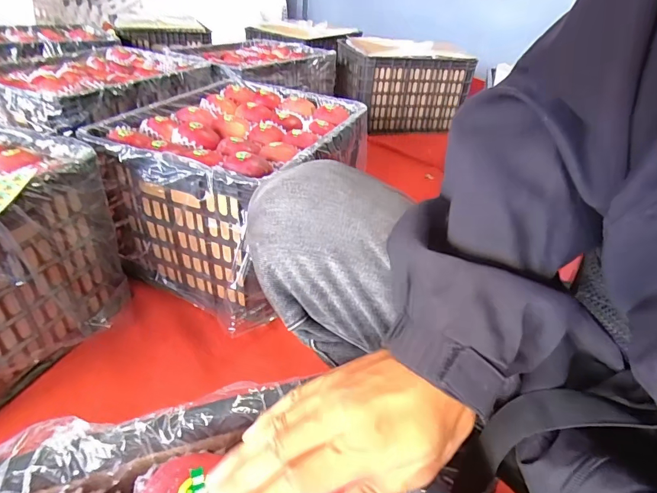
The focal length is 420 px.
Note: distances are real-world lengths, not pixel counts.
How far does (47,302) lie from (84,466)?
46.9 centimetres

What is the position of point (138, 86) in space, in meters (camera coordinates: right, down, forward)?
(-0.456, -0.385, 1.000)

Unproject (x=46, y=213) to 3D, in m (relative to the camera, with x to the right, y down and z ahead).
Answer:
(-0.396, -0.046, 0.589)

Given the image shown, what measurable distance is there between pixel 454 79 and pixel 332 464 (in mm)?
1771

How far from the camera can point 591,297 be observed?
333 mm

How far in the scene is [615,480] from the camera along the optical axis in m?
0.229

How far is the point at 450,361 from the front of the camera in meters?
0.239

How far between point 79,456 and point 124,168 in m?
0.536

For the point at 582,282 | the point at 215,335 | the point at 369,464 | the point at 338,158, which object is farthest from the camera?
the point at 338,158

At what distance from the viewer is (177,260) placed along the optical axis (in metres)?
0.794

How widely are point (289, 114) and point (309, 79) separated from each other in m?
0.576

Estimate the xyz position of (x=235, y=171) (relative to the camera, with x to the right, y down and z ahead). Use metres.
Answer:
(-0.141, -0.114, 0.631)

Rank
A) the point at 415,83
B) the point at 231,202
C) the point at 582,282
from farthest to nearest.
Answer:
the point at 415,83, the point at 231,202, the point at 582,282

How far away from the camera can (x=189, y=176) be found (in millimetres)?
642

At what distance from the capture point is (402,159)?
59.67 inches

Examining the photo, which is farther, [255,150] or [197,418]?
[255,150]

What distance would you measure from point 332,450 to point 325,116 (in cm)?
81.4

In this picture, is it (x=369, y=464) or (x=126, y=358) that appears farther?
(x=126, y=358)

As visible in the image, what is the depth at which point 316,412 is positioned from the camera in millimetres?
243

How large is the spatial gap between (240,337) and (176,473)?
1.556ft

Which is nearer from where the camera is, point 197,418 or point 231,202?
point 197,418

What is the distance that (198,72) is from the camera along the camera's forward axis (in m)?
1.162

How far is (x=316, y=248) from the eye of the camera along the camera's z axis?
30.2 centimetres
